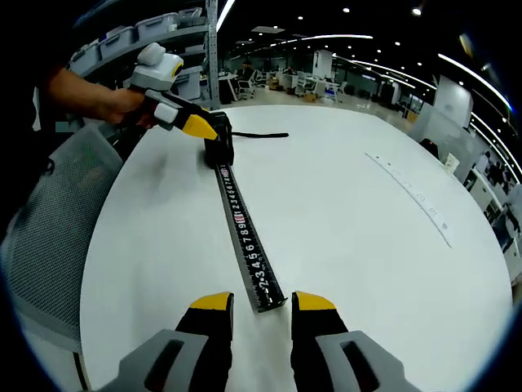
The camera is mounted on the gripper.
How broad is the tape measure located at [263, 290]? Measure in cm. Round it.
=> ~3 cm
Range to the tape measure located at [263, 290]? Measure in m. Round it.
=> ~0.13 m
